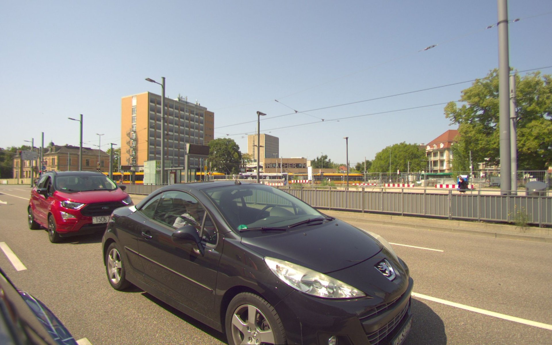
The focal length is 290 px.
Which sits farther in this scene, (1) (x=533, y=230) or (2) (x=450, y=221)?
(2) (x=450, y=221)

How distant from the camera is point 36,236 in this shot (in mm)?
7036

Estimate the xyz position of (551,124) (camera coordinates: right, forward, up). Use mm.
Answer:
(42461, 43584, 6964)

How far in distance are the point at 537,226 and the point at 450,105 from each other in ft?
184

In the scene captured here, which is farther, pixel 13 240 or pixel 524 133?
pixel 524 133

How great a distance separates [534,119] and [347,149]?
150 ft

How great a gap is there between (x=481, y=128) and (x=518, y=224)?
5285 centimetres

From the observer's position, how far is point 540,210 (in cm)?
757

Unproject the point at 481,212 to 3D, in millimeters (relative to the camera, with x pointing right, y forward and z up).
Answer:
(6136, 8377, -1169)

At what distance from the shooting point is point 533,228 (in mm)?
7579

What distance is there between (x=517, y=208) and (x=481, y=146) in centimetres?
4994

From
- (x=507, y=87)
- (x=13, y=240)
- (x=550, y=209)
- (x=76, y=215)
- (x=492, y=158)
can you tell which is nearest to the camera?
(x=76, y=215)

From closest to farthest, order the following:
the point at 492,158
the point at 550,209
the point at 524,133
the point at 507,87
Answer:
1. the point at 550,209
2. the point at 507,87
3. the point at 524,133
4. the point at 492,158

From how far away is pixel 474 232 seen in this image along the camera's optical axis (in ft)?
26.1

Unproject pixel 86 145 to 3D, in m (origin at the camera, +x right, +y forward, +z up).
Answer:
(-22.67, 35.08, 3.11)

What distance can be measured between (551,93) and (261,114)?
193 ft

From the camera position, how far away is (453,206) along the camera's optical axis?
348 inches

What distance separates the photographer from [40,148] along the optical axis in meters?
50.0

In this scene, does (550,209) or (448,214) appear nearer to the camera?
(550,209)

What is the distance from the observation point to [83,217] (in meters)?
6.22

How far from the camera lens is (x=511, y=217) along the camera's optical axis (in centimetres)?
795

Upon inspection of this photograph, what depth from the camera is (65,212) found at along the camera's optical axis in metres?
6.15

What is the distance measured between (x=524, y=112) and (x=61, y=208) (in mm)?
61921
